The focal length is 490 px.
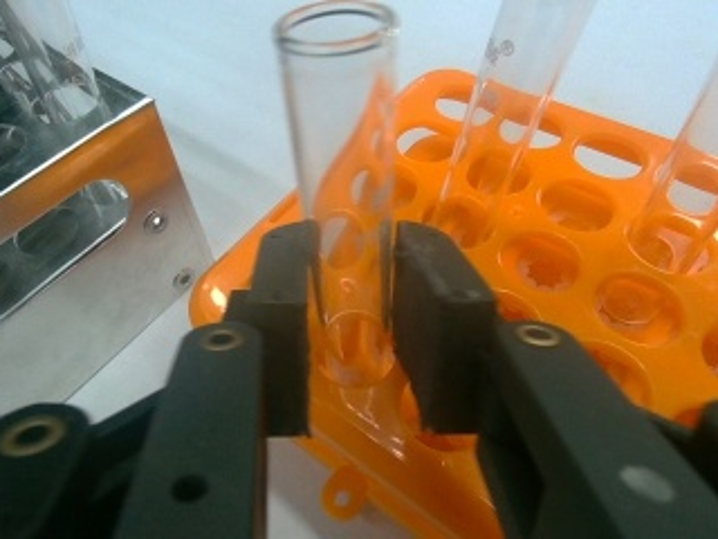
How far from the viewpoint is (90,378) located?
0.15 m

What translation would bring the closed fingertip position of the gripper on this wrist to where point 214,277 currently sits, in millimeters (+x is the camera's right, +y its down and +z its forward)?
(-34, -5, 3)

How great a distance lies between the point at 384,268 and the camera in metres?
0.09

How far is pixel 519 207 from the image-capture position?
0.13 meters

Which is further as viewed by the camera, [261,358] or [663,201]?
[663,201]

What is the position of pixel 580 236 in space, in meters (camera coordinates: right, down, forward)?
(0.054, -0.008, 0.125)

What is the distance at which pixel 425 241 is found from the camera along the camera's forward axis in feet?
0.30

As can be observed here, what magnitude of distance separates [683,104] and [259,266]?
23.3 centimetres

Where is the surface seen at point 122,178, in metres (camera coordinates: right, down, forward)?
(-0.065, -0.025, 0.127)

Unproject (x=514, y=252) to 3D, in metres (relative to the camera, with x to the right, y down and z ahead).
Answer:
(0.038, -0.004, 0.124)

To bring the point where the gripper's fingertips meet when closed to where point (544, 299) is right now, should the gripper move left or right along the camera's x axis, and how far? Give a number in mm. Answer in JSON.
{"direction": "right", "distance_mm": 43}

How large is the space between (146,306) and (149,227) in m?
0.03

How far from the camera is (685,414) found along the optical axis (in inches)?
3.85

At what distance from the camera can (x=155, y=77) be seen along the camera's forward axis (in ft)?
0.83

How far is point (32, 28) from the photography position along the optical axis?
0.341 feet

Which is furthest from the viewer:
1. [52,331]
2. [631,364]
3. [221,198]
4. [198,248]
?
[221,198]

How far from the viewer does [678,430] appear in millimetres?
67

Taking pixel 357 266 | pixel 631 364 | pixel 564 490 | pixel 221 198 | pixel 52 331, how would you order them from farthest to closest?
pixel 221 198
pixel 52 331
pixel 631 364
pixel 357 266
pixel 564 490

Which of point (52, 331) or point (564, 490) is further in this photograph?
point (52, 331)

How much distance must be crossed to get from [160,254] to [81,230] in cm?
2.7

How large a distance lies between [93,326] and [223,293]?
0.06 metres

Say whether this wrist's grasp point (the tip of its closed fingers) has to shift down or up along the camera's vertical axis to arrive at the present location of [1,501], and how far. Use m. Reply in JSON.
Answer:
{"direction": "down", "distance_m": 0.017}

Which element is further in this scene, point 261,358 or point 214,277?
point 214,277

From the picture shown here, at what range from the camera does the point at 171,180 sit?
0.466 ft

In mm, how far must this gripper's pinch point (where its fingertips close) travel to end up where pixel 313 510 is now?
64

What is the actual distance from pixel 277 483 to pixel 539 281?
89mm

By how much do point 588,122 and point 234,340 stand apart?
130 millimetres
